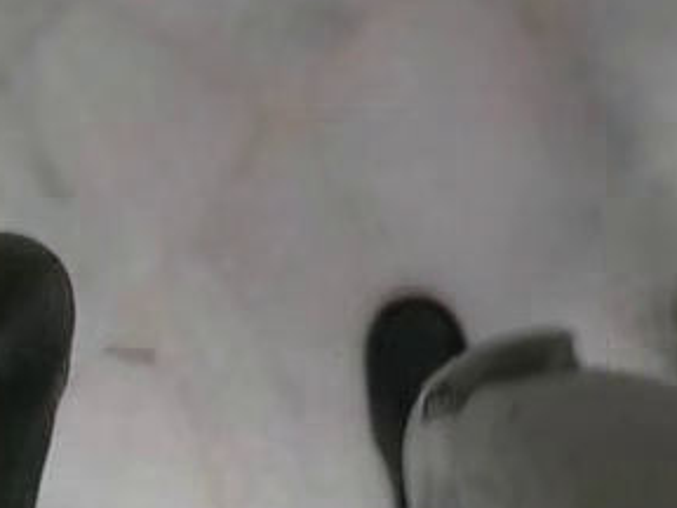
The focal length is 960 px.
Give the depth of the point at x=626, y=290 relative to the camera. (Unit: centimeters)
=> 61.3 centimetres.
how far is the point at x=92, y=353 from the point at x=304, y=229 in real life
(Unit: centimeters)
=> 15.9 centimetres.
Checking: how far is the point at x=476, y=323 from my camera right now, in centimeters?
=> 61.4 centimetres.
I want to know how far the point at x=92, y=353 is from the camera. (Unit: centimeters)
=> 61.4 centimetres.
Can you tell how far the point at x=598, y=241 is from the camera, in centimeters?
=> 60.9 centimetres.
